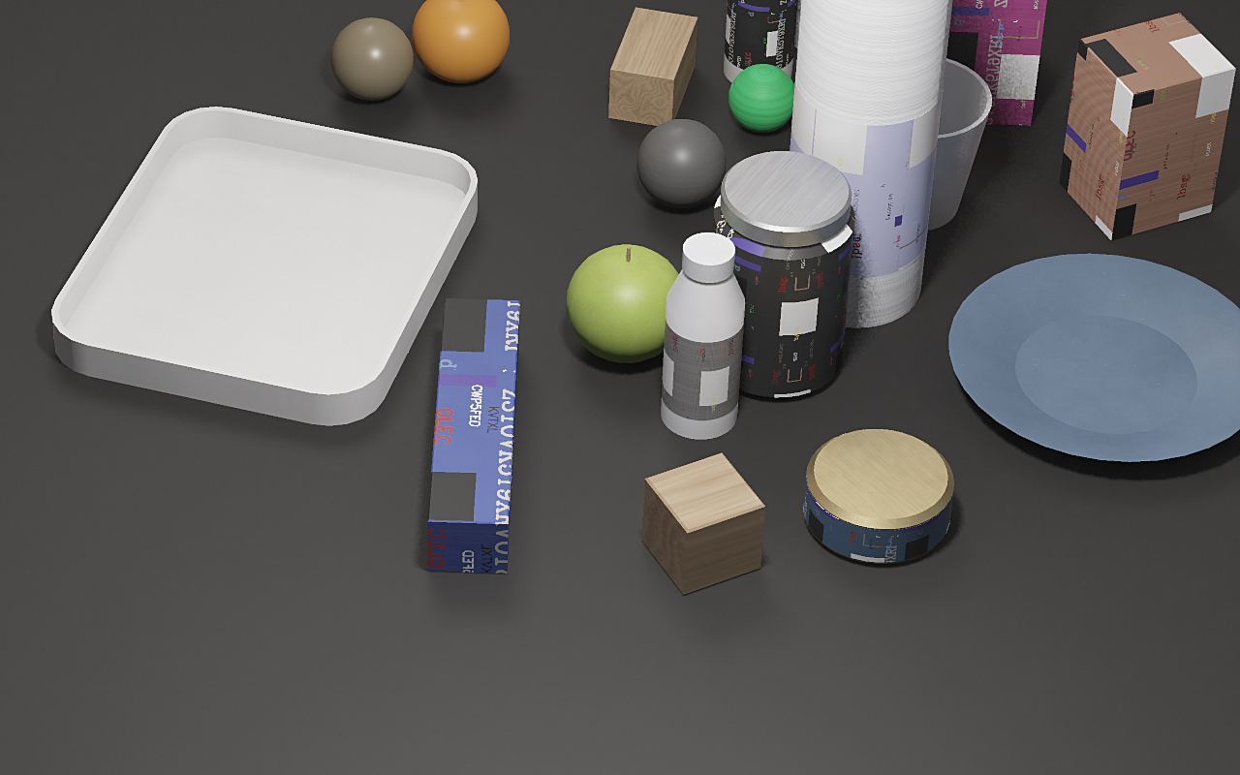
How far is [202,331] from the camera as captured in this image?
7.381 feet

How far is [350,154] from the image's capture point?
7.800 ft

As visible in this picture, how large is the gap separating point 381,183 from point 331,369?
0.184 m

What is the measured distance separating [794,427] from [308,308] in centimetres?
31.0

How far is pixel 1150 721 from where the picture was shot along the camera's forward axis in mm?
2031

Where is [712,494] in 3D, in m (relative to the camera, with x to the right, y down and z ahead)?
(0.052, 0.060, 2.084)

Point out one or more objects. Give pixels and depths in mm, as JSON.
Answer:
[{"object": "tray", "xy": [267, 265], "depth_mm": 2300}, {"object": "ball", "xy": [372, 59], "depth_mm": 2400}]

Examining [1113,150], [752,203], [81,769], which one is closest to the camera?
[81,769]

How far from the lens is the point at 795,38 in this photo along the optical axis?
2.494 metres

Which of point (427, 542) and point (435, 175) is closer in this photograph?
point (427, 542)

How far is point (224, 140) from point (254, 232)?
3.86 inches

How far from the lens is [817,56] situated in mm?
2164

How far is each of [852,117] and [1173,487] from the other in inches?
11.33

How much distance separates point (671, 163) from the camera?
2.323 metres

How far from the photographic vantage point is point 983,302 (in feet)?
7.458

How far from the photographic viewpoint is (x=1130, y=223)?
2347 mm

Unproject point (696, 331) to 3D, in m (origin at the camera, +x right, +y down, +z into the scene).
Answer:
(0.044, -0.032, 2.141)

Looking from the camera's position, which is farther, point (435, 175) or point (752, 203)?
point (435, 175)
